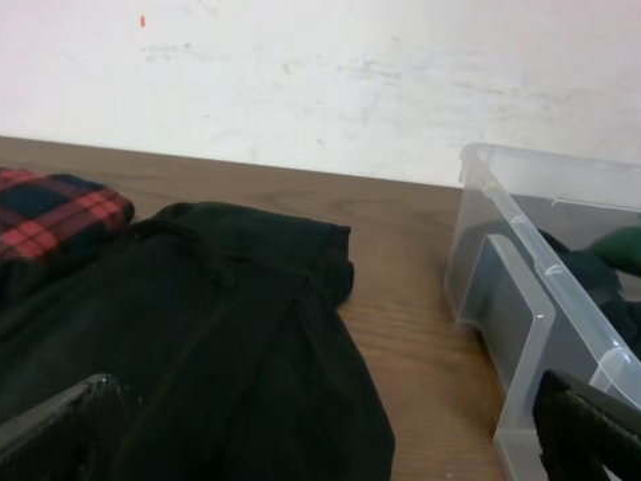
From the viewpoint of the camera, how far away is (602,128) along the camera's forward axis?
566 mm

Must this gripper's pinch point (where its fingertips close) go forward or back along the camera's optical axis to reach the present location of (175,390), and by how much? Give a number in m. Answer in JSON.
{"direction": "forward", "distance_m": 0.125}

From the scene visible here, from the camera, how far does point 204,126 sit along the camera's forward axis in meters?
0.575

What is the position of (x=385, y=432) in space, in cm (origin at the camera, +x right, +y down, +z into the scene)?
(3.5, 10.5, 23.6)

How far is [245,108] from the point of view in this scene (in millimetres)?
562

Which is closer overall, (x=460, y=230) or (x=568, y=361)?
(x=568, y=361)

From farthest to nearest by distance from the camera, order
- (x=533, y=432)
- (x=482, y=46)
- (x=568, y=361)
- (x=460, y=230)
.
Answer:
(x=482, y=46)
(x=460, y=230)
(x=533, y=432)
(x=568, y=361)

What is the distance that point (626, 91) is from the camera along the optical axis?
0.541m

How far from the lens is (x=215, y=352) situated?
243 mm

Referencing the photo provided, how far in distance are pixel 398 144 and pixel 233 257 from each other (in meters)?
0.336

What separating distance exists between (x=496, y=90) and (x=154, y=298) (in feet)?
1.569

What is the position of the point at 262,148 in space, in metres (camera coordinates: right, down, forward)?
(-0.079, -0.124, 0.590)

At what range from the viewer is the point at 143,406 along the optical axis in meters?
0.211

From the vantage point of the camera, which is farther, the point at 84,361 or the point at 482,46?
the point at 482,46

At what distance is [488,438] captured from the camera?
0.279 meters

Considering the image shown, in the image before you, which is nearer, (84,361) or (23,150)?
(84,361)

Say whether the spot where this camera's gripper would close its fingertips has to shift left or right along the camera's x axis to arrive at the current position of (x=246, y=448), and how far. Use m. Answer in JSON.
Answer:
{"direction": "left", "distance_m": 0.035}

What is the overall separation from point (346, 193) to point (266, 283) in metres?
0.288

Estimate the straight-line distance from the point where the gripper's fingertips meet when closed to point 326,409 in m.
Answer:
0.153

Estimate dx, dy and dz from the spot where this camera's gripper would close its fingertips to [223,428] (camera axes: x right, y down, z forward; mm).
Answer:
(-47, 59, 118)

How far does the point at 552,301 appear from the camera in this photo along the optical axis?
231mm

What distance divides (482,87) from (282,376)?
45.8cm

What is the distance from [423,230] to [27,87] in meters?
0.533

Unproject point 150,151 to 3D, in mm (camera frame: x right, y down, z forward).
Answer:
(-234, -122, 594)

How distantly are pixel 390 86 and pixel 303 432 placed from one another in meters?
0.442

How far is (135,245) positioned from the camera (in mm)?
323

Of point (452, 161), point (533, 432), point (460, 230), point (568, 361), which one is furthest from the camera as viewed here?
point (452, 161)
